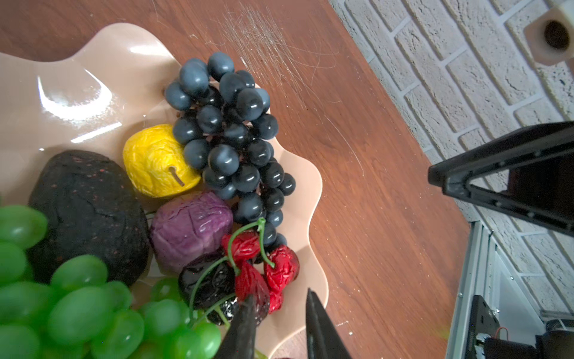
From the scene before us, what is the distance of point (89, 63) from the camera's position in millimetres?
137

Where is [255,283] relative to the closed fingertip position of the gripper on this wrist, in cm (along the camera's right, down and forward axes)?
(-1.6, 0.5, 2.9)

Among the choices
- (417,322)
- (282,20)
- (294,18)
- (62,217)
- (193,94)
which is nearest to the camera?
(62,217)

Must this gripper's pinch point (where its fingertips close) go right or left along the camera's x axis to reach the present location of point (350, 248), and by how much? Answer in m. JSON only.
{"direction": "right", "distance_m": 0.093}

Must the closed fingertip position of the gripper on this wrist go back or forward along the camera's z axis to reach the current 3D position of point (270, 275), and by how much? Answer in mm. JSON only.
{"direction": "forward", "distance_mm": 46}

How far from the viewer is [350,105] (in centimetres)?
39.0

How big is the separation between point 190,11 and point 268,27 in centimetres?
12.7

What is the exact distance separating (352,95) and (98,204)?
0.422 meters

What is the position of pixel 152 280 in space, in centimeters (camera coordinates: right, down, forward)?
(-9.2, 6.3, 14.3)

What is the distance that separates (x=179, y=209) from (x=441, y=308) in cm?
42.9

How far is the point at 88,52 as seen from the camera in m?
0.135

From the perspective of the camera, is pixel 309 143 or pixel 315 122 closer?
pixel 309 143

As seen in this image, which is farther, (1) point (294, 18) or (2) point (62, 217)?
(1) point (294, 18)

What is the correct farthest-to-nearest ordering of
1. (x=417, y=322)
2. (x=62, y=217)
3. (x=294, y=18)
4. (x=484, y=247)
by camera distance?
(x=484, y=247) → (x=294, y=18) → (x=417, y=322) → (x=62, y=217)

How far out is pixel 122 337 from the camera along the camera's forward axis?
8.6cm

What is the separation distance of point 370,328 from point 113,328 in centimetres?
26.7

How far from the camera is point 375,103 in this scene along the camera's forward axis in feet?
1.468

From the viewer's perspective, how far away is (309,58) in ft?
1.215

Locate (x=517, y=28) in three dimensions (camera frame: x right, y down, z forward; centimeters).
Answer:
(41.0, -25.6, 35.2)

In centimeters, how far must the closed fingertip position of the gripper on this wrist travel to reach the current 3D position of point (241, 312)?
2.2

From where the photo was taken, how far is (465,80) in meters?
0.421

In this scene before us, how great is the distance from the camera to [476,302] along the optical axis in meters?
0.368

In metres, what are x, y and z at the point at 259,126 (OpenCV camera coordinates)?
(-0.017, -0.040, 0.147)

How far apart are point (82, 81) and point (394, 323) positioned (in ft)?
1.304

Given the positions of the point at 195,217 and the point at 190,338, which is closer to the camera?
the point at 190,338

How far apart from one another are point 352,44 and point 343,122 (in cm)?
25.7

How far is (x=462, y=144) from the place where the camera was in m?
0.465
